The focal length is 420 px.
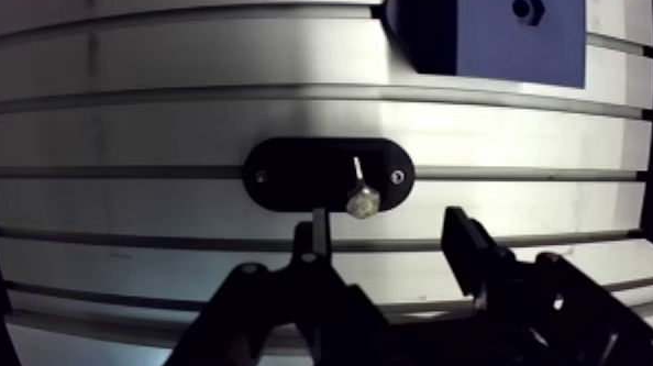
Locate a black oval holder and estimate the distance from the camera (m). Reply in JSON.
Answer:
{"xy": [289, 175], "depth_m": 0.248}

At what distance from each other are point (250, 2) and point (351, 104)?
88 mm

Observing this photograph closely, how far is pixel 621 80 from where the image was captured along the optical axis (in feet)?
0.823

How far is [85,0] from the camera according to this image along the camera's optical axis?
0.226 meters

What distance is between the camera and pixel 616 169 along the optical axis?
27.0 cm

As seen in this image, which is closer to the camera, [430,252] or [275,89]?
[275,89]

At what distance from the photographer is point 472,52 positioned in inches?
7.01

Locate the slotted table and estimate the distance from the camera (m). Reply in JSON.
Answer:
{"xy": [125, 125], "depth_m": 0.250}

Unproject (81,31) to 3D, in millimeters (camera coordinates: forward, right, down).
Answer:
(235, -163, -102)

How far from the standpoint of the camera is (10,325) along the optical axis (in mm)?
272

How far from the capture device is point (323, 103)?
9.91 inches

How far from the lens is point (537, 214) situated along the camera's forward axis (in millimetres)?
276

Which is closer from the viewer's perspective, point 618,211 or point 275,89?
point 275,89

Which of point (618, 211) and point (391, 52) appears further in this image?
point (618, 211)

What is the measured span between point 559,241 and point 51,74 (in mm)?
388

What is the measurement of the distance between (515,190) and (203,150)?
8.22 inches

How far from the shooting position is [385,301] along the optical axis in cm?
28.8

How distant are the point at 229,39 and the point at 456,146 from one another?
0.157 m

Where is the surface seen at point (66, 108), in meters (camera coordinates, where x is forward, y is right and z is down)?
(0.245, -0.177, -0.051)
